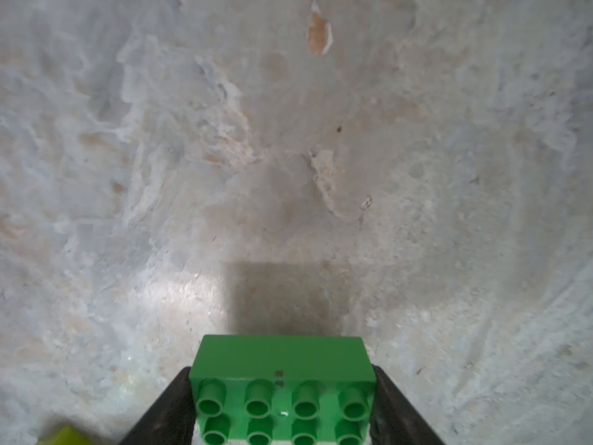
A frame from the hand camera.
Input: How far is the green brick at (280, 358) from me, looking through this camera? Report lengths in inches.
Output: 3.3 inches
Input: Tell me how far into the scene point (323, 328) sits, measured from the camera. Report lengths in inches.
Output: 4.7 inches
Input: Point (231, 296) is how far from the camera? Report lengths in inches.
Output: 4.4 inches
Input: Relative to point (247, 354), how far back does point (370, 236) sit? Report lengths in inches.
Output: 0.9 inches
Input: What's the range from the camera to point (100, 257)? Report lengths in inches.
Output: 4.2 inches
